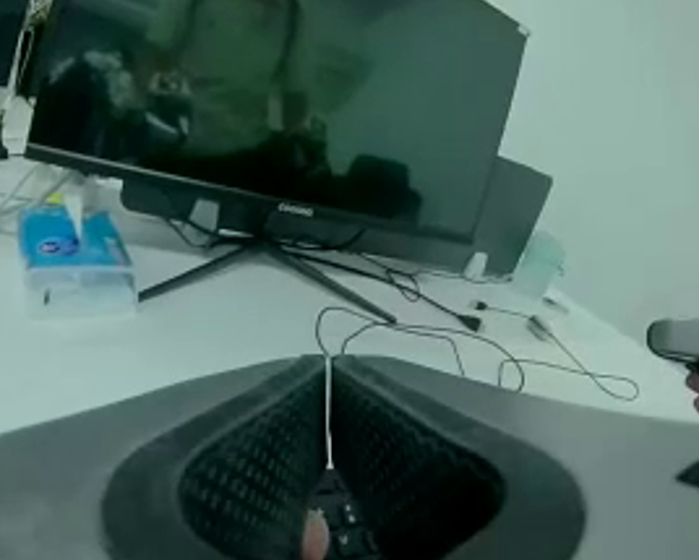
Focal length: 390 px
Input: Looking at this photo, what's the depth of the wide dark monitor at x=259, y=61 in cm? Answer in JSON.
Output: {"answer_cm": 35.7}
Input: Let me know the depth of the point at x=170, y=11. (in cm) Answer in JSON.
Output: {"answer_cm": 29.5}
Input: If you measured from the camera, would the point at x=282, y=251 or the point at x=126, y=35 be closer? Answer in JSON.
Output: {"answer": "point at x=126, y=35"}
Input: Estimate depth: the point at x=314, y=102. (in cm) Answer in JSON.
Output: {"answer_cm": 40.5}
Input: Of the point at x=619, y=188 and the point at x=301, y=76, which lies nearer to the camera? Answer in JSON.
Output: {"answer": "point at x=301, y=76"}
Input: Estimate the distance from the camera to the point at x=554, y=225. (in cm) Answer in JSON.
Output: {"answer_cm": 165.2}
